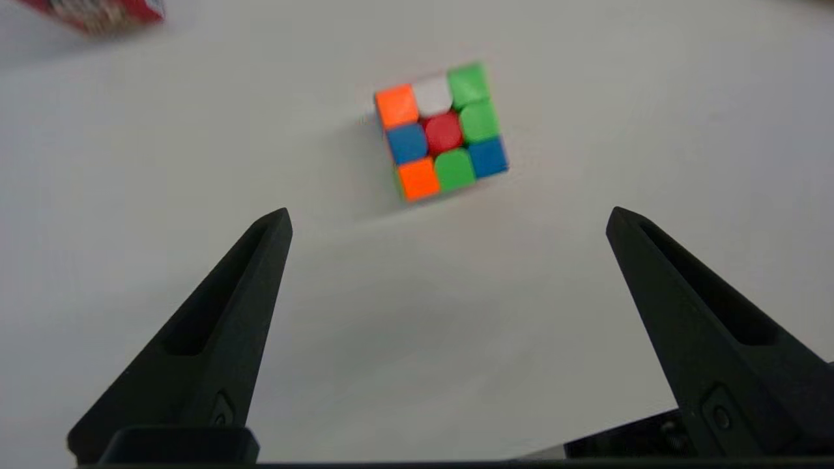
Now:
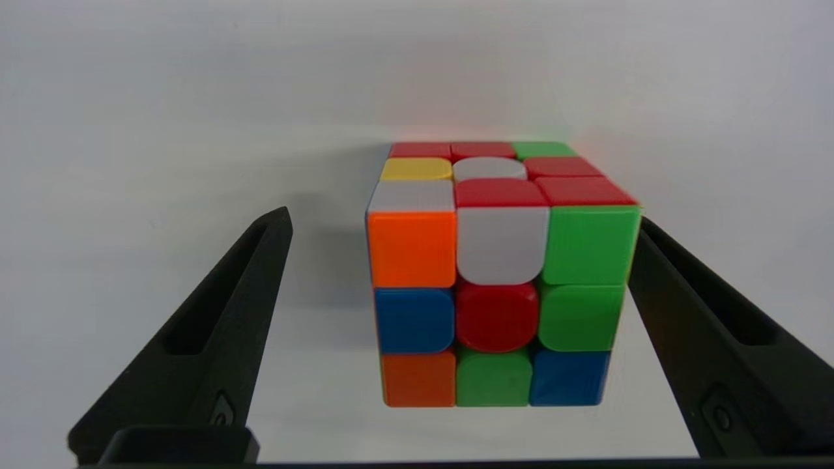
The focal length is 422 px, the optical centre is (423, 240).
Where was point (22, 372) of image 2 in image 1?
hidden
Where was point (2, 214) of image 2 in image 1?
[167, 211]
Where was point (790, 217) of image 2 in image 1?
[593, 99]
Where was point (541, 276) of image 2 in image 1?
[456, 108]
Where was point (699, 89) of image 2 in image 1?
[516, 49]
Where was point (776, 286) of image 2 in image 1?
[610, 140]
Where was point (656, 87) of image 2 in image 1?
[496, 53]
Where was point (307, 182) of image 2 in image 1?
[337, 146]
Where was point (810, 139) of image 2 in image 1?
[580, 58]
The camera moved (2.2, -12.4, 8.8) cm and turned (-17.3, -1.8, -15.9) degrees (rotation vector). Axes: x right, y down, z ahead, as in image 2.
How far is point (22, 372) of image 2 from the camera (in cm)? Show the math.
Same point in image 1: hidden, so can't triangulate
Depth ≈ 18.1 cm
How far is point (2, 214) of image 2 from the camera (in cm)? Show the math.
Same point in image 1: (167, 211)
Lens distortion: small
Without the rotation = (167, 211) rotated by (17.3, 1.8, 15.9) degrees = (199, 4)
Disparity in y = 4 − 214 = -210 px
Pixels from centre = 4 − 240 = -236 px
Depth = (focal length × move down − pixels from centre × move ahead) / disparity = (422 × (-12.4) − (-236) × 8.8) / (-210) = (-5232.8 − (-2076.8)) / (-210) = -3156 / (-210) = 15.0 cm
